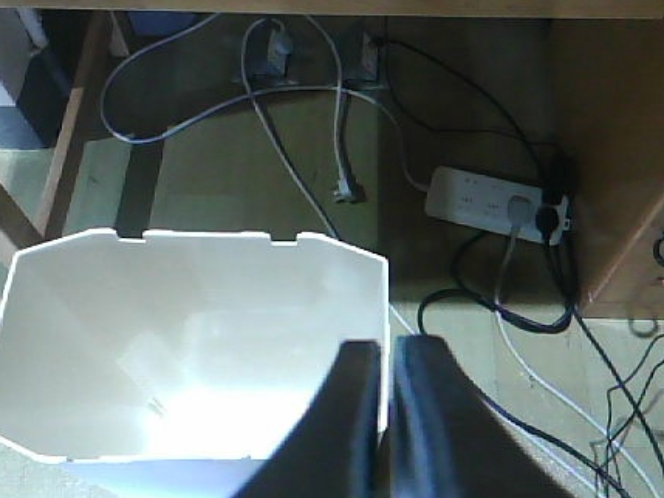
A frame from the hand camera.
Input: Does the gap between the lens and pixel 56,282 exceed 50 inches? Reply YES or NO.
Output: NO
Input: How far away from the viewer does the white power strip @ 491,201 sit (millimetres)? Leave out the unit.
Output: 1199
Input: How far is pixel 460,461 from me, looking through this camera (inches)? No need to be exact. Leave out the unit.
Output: 3
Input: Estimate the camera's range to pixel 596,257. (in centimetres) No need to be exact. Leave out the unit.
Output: 104
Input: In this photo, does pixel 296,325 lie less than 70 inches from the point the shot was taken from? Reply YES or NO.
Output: YES
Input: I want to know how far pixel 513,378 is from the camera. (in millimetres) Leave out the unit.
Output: 1076
